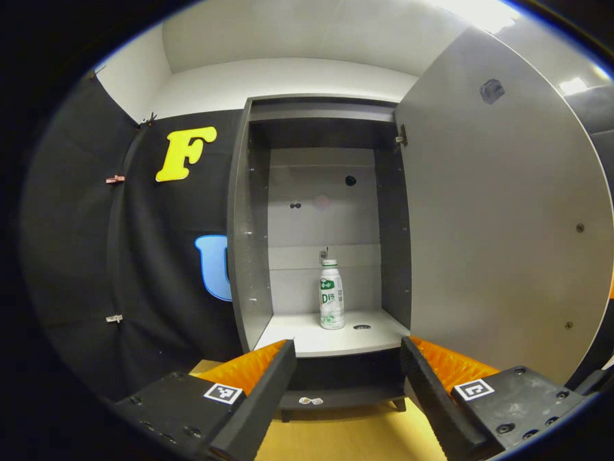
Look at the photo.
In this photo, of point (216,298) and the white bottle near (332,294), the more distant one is point (216,298).
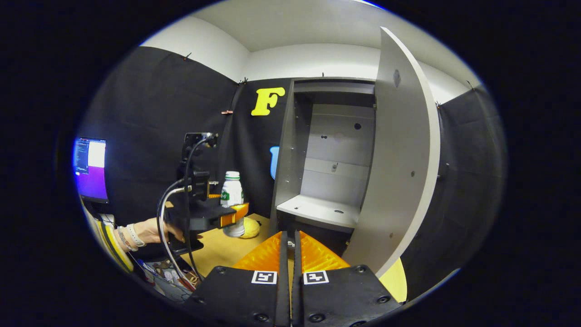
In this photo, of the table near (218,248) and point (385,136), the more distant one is the table near (218,248).
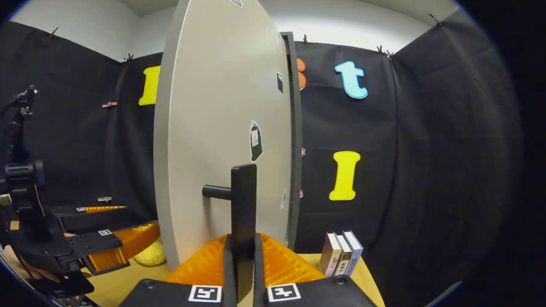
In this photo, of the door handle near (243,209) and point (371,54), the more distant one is point (371,54).
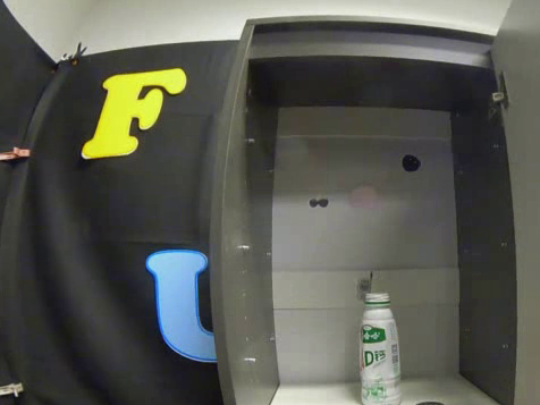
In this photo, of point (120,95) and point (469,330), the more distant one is point (120,95).
